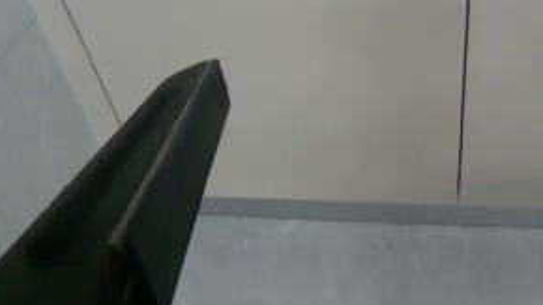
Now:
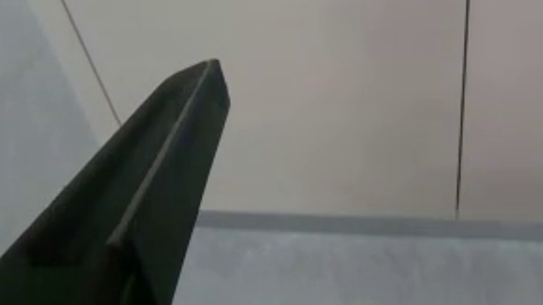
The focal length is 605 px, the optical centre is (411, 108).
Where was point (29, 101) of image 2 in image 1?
[17, 81]
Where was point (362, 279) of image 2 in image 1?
[361, 268]
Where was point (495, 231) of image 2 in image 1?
[496, 218]
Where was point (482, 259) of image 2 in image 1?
[483, 247]
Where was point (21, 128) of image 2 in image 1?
[9, 107]
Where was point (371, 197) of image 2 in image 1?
[370, 182]
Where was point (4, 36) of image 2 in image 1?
out of view
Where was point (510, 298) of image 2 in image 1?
[512, 286]
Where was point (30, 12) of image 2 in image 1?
out of view
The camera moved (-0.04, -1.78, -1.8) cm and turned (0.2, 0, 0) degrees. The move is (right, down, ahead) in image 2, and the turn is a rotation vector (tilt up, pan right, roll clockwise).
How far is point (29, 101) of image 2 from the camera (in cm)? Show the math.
Same point in image 1: (17, 81)
Lens distortion: too large to triangulate
Depth by eye: about 59.8 cm
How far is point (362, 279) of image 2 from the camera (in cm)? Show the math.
Same point in image 1: (361, 268)
Lens distortion: small
With the camera's turn undone = (361, 268) rotated by (-0.2, 0, 0) degrees = (361, 270)
Parallax in y = 270 - 279 = -9 px, too small to triangulate
Depth by eye: about 85.3 cm
